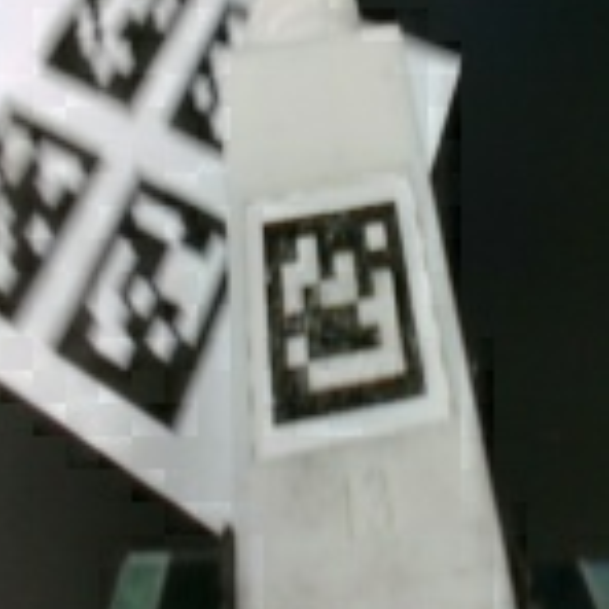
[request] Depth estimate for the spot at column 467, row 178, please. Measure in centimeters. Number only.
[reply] 21.7
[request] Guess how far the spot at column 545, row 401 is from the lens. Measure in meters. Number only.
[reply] 0.182
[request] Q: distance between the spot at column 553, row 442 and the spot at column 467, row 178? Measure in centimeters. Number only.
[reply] 6.2
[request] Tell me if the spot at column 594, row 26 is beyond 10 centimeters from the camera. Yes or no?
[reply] yes
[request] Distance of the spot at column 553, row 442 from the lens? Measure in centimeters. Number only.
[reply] 17.7
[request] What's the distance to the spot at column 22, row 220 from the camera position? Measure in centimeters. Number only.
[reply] 23.4
